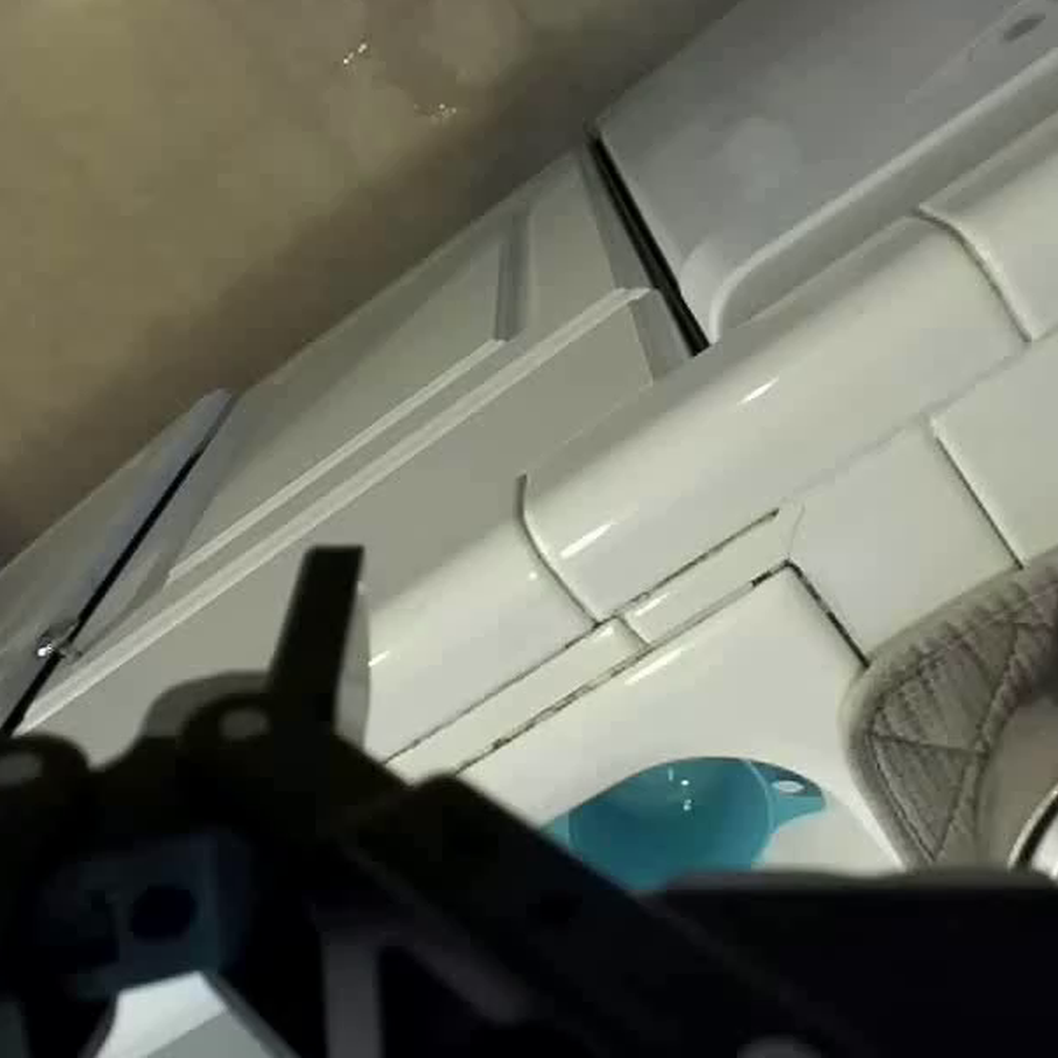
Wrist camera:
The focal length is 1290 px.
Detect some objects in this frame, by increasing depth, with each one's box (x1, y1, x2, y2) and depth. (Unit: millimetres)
1. white cabinet: [33, 154, 684, 756], 613 mm
2. teal plastic bowl: [546, 758, 826, 891], 645 mm

